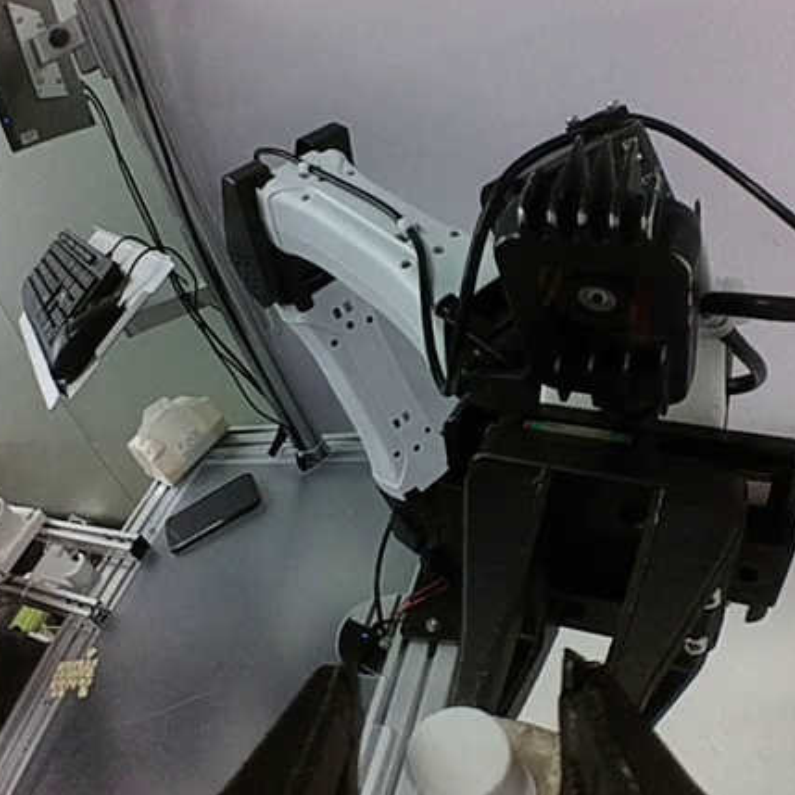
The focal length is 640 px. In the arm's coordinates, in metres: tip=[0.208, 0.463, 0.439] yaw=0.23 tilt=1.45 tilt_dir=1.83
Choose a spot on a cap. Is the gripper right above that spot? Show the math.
Cap: pixel (473, 764)
Spot straight below the gripper: (507, 744)
Error right in the image: about 0.000 m
Error up in the image: about -0.016 m
Image right, in the arm's axes = (cos(yaw), sin(yaw)) = (cos(0.23), sin(0.23)) = (0.974, 0.228)
Image up, in the arm's axes = (-sin(yaw), cos(yaw)) = (-0.228, 0.974)
Move = error right * image right + error up * image up = 0.000 * (0.974, 0.228) + (-0.016) * (-0.228, 0.974) = (0.004, -0.016) m
Goal = tip + move = (0.208, 0.463) + (0.004, -0.016) = (0.212, 0.447) m
Distance to move = sqrt(0.004^2 + (-0.016)^2) = 0.016 m
Lined up (within 0.02 m)? 0.016 < 0.02, so yes
